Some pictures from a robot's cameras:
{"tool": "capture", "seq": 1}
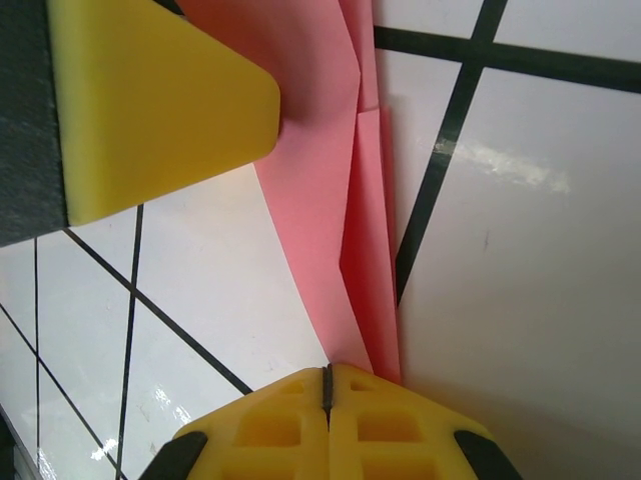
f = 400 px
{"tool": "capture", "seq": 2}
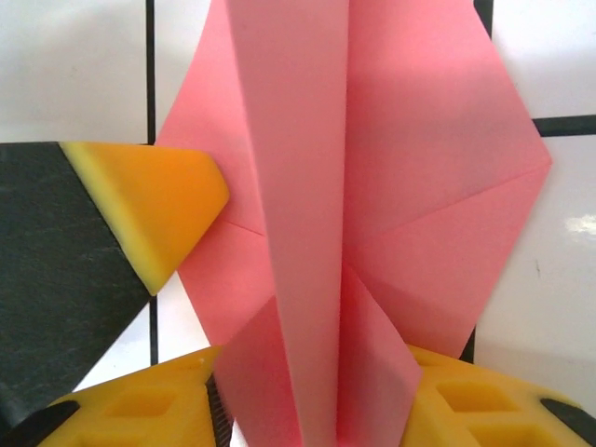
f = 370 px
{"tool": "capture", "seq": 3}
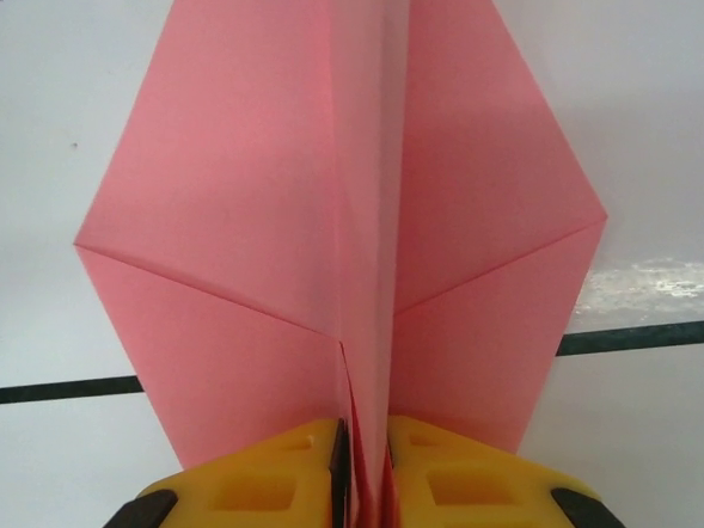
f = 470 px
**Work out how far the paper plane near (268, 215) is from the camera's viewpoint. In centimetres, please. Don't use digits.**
ten centimetres

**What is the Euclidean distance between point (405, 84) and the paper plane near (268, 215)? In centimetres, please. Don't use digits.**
four centimetres

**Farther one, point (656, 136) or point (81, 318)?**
point (81, 318)

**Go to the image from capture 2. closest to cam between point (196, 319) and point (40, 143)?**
point (40, 143)

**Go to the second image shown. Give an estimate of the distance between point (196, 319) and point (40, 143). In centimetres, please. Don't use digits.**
seven centimetres

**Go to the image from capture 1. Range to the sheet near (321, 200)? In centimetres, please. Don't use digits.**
nine centimetres

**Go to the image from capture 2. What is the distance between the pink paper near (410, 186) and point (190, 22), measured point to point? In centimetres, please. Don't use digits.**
nine centimetres

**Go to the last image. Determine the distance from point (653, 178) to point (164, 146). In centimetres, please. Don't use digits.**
ten centimetres

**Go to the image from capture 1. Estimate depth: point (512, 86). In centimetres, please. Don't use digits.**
seven centimetres

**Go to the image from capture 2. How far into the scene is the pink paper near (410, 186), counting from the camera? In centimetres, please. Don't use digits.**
eight centimetres

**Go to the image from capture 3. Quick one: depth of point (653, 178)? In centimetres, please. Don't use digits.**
nine centimetres

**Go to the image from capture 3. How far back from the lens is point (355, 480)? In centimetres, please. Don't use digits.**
eight centimetres

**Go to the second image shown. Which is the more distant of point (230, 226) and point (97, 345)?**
point (230, 226)

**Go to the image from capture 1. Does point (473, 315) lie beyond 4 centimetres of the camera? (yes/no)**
yes

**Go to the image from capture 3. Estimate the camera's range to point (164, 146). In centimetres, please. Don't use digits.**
eleven centimetres

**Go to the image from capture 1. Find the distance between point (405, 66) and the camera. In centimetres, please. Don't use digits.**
eight centimetres

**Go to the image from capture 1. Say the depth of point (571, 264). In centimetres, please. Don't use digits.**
six centimetres

